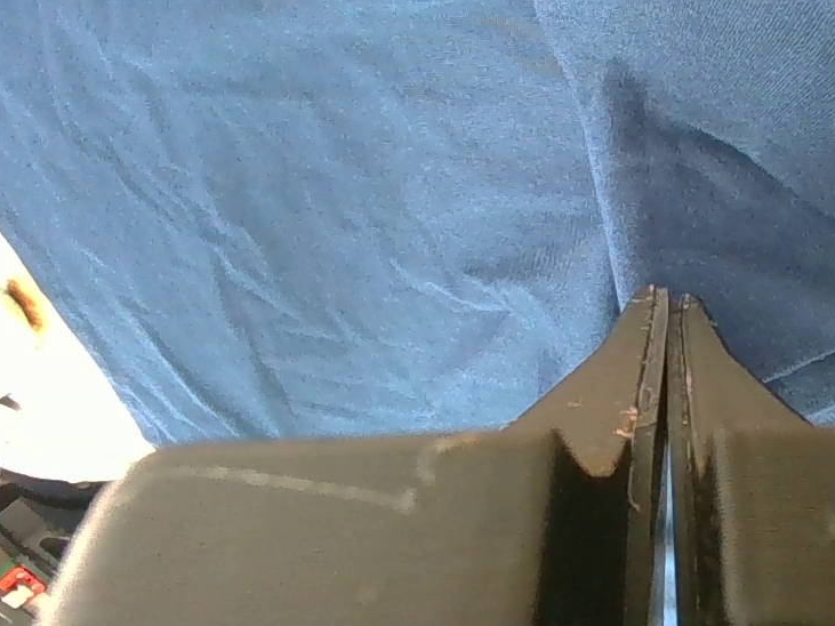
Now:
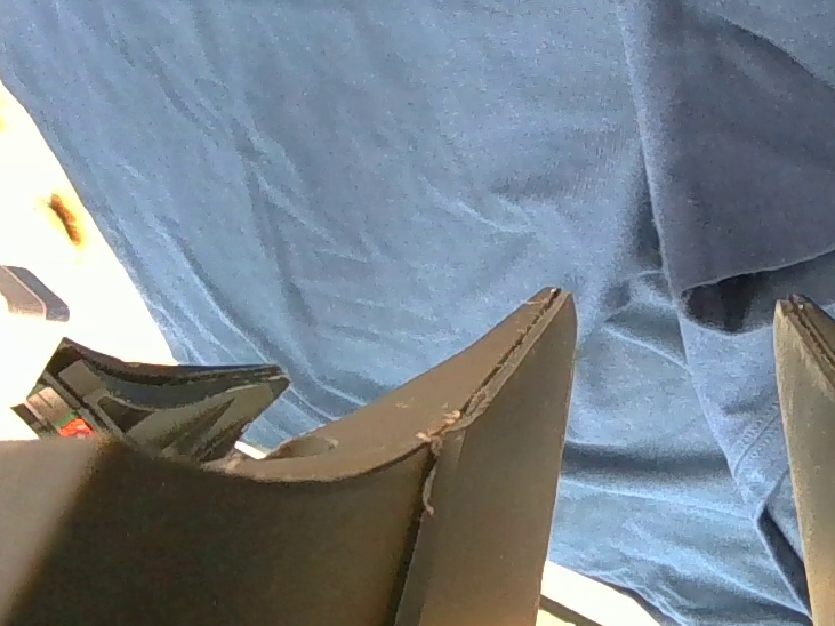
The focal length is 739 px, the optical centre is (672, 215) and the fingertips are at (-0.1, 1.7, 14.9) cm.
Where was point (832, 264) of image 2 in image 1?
[806, 377]
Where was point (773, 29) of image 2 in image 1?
[735, 134]
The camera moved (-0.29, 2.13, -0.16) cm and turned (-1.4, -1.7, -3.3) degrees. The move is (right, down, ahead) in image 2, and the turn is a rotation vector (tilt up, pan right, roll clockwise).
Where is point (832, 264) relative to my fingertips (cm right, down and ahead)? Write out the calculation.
In image 1: (806, 377)
Lens distortion: small
Corrected for the turn = (806, 377) rotated by (1.4, 1.7, 3.3) degrees = (819, 367)
Shift in y = 367 − 264 = 103 px
Pixels from centre = 367 − 215 = 152 px
Depth = (focal length × move down − pixels from centre × move ahead) / shift = (739 × 2.13 − 152 × (-0.16)) / 103 = (1574.07 − (-24.32)) / 103 = 1598.39 / 103 = 15.5 cm
Right of the camera = (x − centre x) × depth / focal length = (832 − 672) × 15.5 / 739 = 3.4 cm
Down from the camera = (y − centre y) × depth / focal length = (264 − 215) × 15.5 / 739 = 1.0 cm
From the fingertips = (right, down, depth) − fingertips = (3.4, 1.0, 15.5) − (-0.1, 1.7, 14.9) = (3.5, -0.7, 0.6) cm
Between the fingers? maybe
